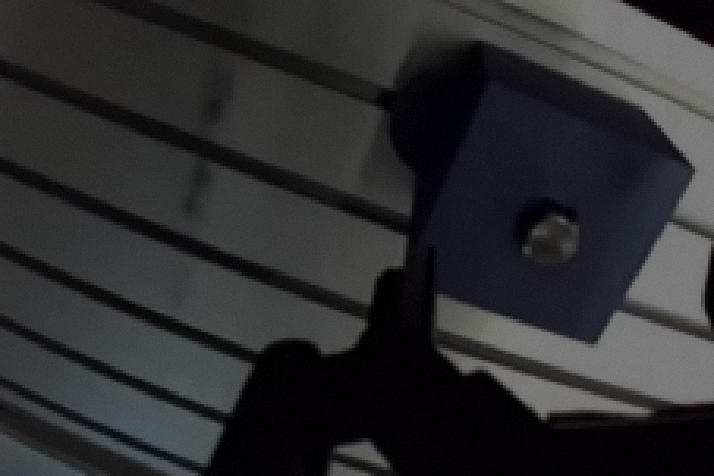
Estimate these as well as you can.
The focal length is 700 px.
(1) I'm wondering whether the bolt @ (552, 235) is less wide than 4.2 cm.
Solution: Yes.
